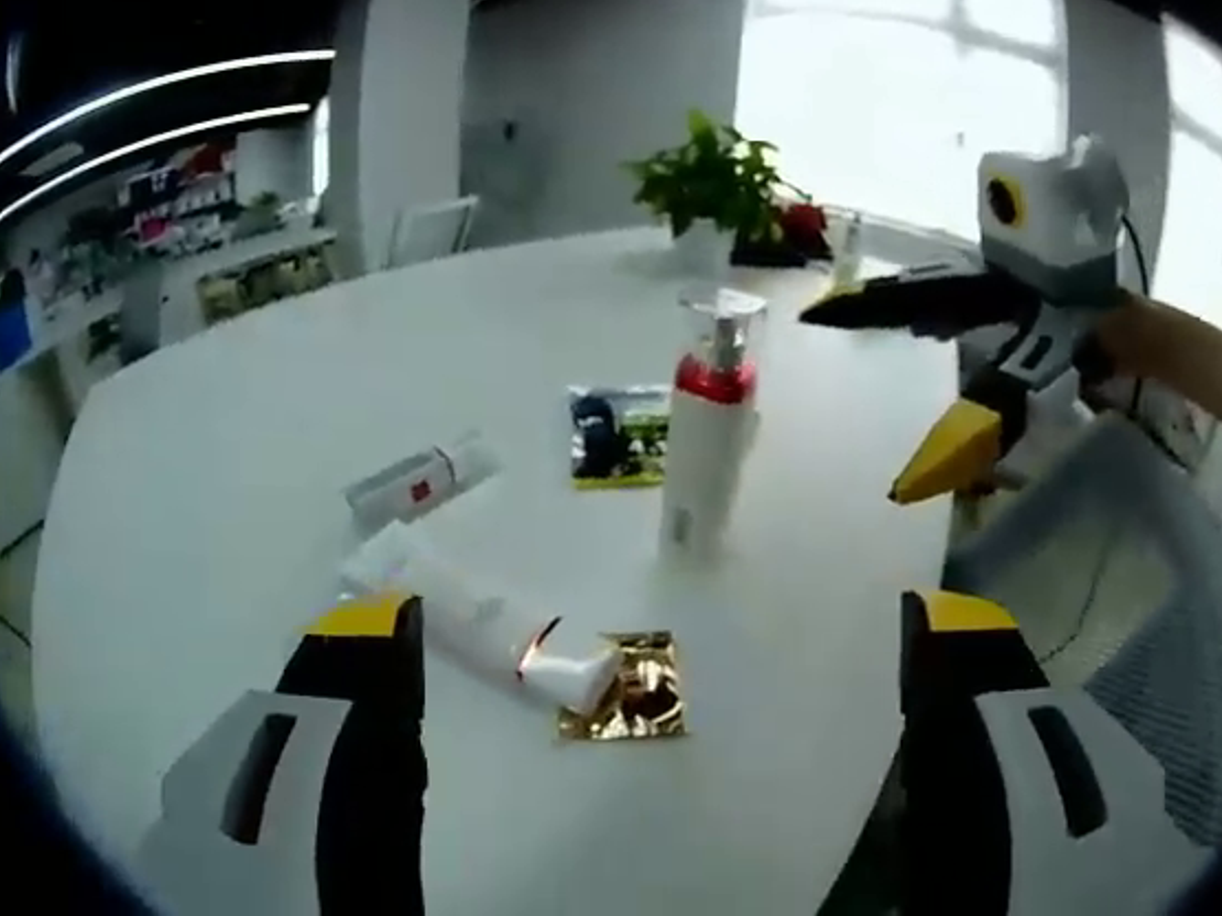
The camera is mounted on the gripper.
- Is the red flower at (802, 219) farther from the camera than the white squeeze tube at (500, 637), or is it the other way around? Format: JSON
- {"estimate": "red flower"}
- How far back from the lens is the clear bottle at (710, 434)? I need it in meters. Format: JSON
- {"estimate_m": 0.237}
